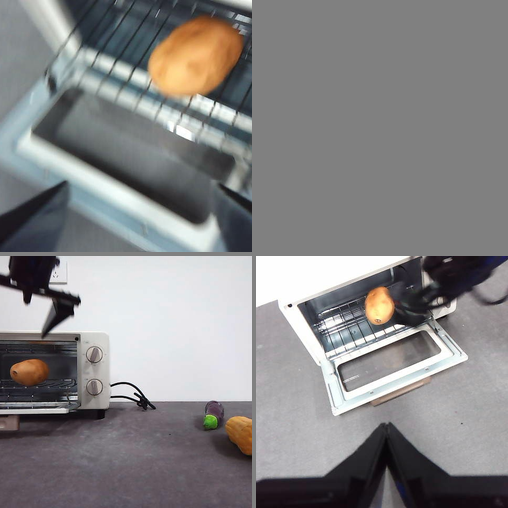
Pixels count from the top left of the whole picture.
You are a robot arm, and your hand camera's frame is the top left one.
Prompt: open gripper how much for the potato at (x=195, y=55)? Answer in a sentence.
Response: In reality, the potato at (x=195, y=55) is 83 millimetres wide.

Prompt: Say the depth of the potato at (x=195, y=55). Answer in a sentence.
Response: From the lens, the potato at (x=195, y=55) is about 218 millimetres away.

